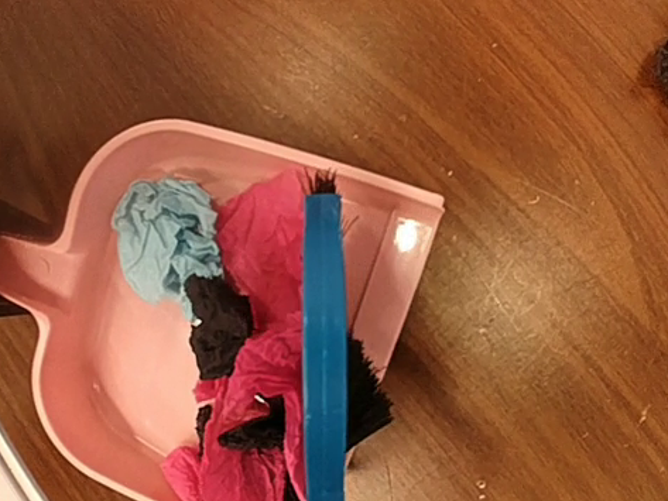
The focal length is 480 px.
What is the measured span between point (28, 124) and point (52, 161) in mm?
31

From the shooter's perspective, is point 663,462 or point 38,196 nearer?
point 663,462

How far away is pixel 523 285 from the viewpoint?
0.508 feet

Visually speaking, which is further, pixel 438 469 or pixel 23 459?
pixel 23 459

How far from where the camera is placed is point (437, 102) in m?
0.164

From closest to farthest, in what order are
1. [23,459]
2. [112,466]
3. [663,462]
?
1. [663,462]
2. [112,466]
3. [23,459]

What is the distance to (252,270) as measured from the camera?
0.161 metres

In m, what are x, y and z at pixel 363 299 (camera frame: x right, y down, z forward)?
(0.010, 0.017, 0.166)

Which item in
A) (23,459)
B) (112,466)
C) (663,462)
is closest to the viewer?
(663,462)

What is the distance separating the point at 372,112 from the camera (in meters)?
0.168

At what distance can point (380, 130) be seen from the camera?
0.167 m

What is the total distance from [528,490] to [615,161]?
0.122 m

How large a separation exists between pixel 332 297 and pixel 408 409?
0.311ft

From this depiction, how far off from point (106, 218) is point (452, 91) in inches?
5.41

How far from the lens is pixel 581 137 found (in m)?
0.153

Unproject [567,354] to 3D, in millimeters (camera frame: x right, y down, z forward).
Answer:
(81, 35, 150)

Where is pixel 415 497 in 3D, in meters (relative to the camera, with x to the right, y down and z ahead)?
(0.031, 0.090, 0.158)

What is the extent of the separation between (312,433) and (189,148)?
0.418 feet

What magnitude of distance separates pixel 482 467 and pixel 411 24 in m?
0.165

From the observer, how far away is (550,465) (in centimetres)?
14.9

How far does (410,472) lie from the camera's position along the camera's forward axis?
0.159m

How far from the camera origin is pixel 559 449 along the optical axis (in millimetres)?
148

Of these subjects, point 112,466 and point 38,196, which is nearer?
point 112,466
